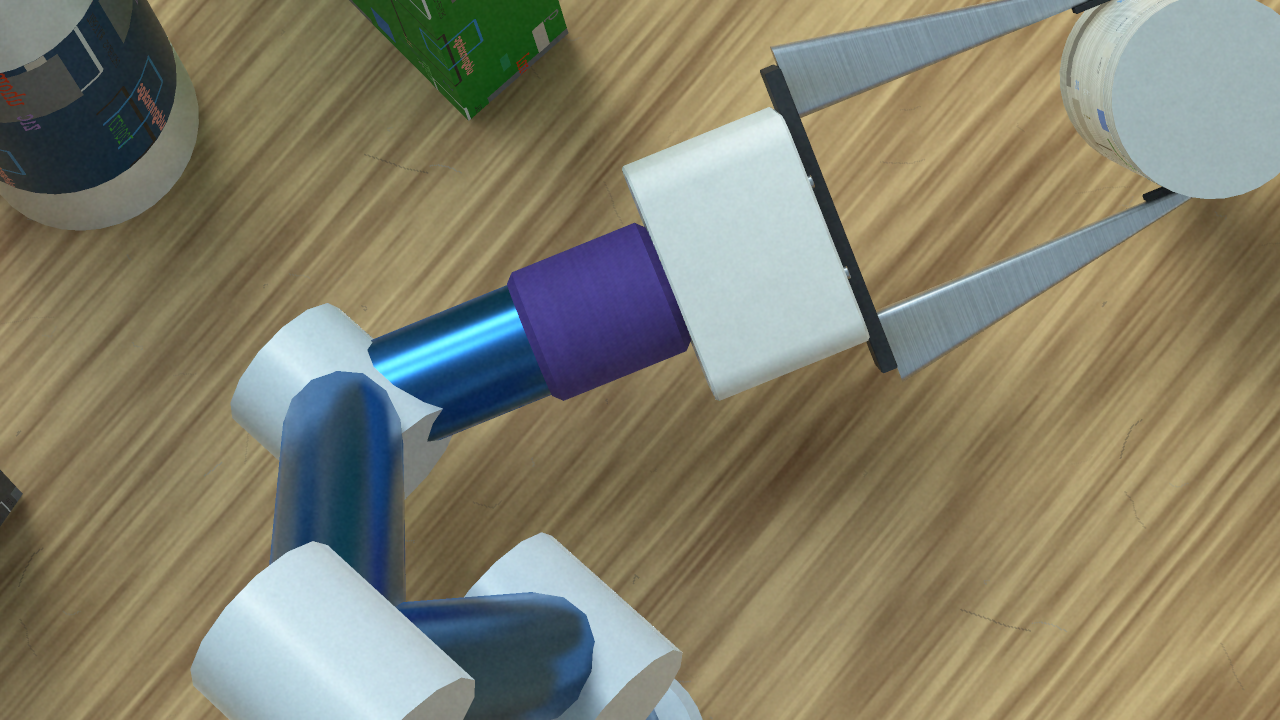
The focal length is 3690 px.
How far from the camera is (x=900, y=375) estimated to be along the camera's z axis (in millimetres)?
1294

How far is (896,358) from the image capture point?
129.3 cm

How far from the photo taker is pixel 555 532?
4.532 feet

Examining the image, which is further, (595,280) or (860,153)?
(860,153)

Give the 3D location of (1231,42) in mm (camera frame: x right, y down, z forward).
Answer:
(195, -105, 1217)

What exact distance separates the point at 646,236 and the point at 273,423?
0.472ft

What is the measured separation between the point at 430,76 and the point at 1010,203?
0.23 metres

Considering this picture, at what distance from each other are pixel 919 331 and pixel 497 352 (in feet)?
0.49

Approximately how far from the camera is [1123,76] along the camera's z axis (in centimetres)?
121.6

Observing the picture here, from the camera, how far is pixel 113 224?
1439 mm

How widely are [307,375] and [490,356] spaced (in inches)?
2.48

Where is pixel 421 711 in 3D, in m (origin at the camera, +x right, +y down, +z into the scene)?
(-0.059, 0.095, 1.000)

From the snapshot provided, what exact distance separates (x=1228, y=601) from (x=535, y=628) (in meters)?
0.34

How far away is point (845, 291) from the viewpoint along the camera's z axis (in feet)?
4.16

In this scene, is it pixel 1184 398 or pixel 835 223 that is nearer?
pixel 835 223

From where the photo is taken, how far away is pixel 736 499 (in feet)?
4.52

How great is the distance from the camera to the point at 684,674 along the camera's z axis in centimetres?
135.9

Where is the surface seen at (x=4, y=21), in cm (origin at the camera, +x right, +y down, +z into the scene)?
(-21.7, -11.6, 126.0)

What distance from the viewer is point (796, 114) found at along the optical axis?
1273mm

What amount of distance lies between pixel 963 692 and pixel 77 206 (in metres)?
0.39
